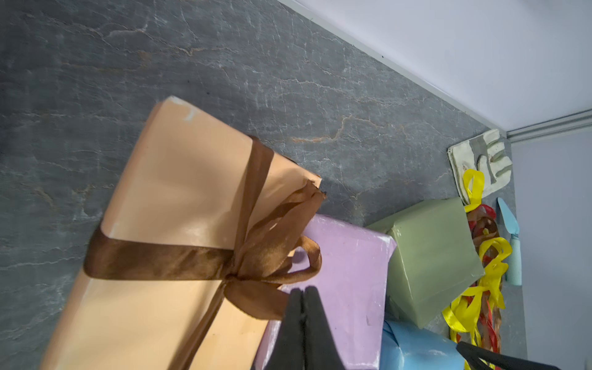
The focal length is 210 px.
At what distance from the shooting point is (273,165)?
0.470ft

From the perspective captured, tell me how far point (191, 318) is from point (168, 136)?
100 mm

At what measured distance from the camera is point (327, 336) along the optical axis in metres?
0.066

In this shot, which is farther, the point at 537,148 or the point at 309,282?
the point at 537,148

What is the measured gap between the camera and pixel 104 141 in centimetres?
20.4

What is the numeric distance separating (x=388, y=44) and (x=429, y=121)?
0.567ft

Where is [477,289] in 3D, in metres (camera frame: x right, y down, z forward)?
(0.354, 0.199, 0.412)

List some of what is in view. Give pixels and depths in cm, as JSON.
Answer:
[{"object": "brown bow", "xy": [272, 253], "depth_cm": 13.1}]

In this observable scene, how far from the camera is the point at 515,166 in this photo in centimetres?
62.1

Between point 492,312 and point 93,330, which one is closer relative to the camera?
point 93,330

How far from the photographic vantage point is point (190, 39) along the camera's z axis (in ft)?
0.821

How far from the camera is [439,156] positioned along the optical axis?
0.447m

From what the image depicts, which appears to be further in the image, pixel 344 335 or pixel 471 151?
pixel 471 151

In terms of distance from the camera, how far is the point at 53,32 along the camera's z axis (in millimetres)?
197

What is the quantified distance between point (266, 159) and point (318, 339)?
0.099 m

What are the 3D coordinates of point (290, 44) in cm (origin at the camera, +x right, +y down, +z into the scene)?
(-1.2, -19.4, 31.2)

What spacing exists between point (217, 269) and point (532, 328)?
2.682 ft

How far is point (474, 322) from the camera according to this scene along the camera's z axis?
0.406 metres
